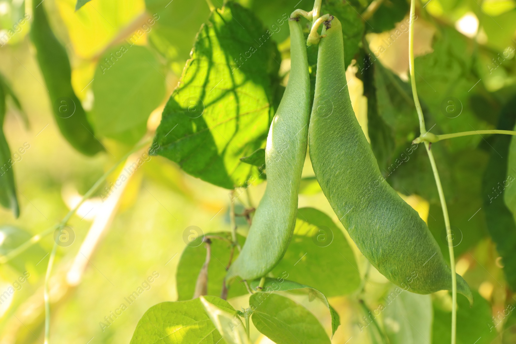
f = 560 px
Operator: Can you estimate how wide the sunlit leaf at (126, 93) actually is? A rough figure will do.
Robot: 0.05m
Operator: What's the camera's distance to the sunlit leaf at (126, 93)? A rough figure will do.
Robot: 0.33m
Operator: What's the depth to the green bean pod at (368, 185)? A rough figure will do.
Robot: 0.18m
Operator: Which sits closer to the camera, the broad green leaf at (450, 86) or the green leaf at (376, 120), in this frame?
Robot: the green leaf
